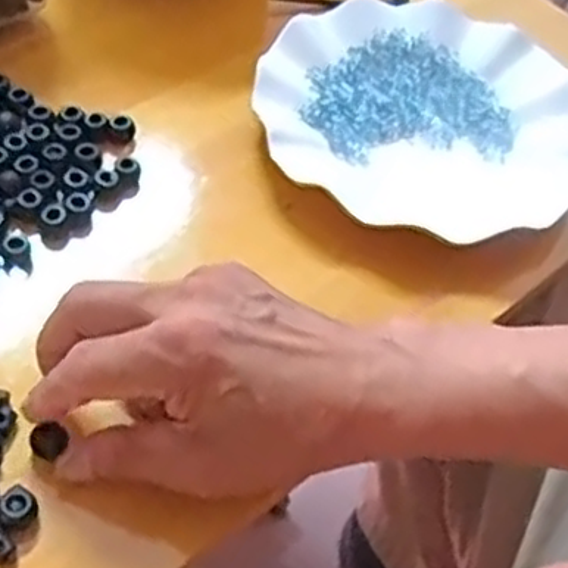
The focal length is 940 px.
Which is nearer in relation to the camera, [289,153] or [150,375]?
[150,375]

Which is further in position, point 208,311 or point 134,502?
point 134,502

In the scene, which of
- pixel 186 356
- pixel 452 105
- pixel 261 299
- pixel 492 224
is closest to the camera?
pixel 186 356

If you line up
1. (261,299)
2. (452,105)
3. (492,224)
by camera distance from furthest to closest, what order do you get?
(452,105) > (492,224) > (261,299)

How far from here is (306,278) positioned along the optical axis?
0.479 meters

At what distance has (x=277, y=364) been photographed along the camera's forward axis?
1.136ft

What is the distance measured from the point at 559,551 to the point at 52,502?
260 millimetres

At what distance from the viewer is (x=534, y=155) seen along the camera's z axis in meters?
0.526

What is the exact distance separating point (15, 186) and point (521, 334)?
0.813 feet

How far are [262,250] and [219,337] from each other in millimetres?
145

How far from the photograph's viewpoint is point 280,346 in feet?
1.149

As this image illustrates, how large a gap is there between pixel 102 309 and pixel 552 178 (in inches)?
10.39

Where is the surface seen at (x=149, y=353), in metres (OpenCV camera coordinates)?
(-0.047, 0.025, 0.332)

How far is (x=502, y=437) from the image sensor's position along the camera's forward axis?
363mm

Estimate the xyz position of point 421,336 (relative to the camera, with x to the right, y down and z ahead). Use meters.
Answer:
(0.054, 0.020, 0.374)

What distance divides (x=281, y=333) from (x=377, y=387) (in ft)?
0.135

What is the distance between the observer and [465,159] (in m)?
0.527

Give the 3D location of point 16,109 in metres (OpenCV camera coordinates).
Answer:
(-0.141, -0.092, 0.490)

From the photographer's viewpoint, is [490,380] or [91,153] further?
[91,153]

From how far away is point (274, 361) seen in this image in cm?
34.6

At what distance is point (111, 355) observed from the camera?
34.0cm

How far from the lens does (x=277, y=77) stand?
0.514 metres
